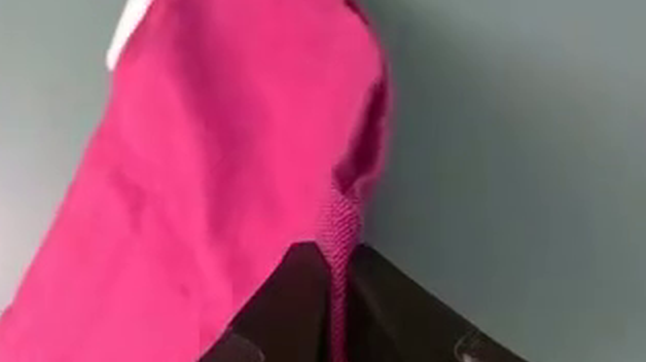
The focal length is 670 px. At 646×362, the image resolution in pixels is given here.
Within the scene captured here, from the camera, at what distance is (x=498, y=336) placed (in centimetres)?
18.1

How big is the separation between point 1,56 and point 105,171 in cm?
16.7

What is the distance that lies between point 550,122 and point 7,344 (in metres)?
0.28

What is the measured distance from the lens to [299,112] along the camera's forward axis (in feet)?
0.71

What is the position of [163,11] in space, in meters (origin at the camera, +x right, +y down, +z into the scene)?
(-0.062, -0.065, 0.251)

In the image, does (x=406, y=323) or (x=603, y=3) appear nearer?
(x=406, y=323)

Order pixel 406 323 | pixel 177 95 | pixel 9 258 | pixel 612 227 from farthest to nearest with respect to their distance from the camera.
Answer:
1. pixel 9 258
2. pixel 177 95
3. pixel 612 227
4. pixel 406 323

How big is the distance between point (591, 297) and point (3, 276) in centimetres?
30.4

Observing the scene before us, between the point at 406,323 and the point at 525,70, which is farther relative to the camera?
the point at 525,70

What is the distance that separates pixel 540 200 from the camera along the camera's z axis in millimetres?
179

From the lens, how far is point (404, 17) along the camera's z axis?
21.2 centimetres

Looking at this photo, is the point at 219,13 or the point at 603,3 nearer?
the point at 603,3

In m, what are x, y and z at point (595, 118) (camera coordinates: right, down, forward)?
(0.068, -0.016, 0.172)

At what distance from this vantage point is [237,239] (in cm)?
22.5

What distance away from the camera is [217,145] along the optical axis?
0.23 meters

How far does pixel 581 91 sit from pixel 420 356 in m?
0.13

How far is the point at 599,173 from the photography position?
0.17 meters

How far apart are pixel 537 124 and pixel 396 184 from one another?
0.152 feet

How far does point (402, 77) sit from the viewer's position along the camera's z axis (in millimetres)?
210

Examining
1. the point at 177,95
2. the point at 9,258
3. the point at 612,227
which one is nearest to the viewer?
the point at 612,227

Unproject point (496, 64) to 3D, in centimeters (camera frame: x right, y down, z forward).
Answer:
(4.8, -3.3, 19.1)

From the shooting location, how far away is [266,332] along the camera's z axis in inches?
2.94

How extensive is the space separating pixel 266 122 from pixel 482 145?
7.3cm
